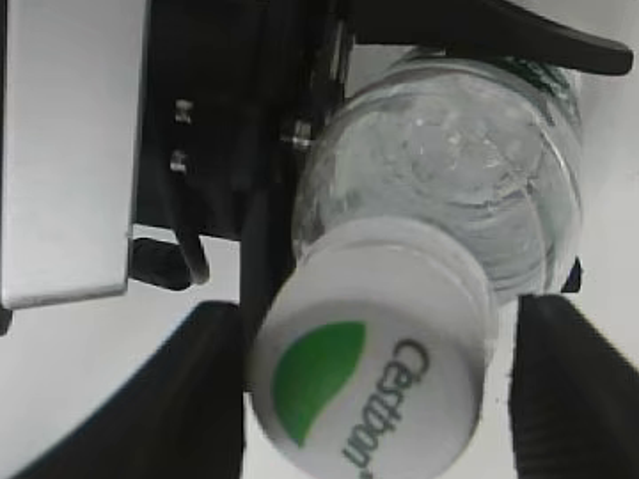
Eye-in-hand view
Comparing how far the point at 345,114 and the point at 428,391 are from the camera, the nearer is the point at 428,391.
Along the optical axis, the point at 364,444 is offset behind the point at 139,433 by 2 centimetres.
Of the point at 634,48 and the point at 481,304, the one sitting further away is the point at 634,48.
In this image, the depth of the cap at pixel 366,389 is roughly 10 centimetres.
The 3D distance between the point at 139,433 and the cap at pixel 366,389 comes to 3 centimetres.
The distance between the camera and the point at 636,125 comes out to 26 centimetres.
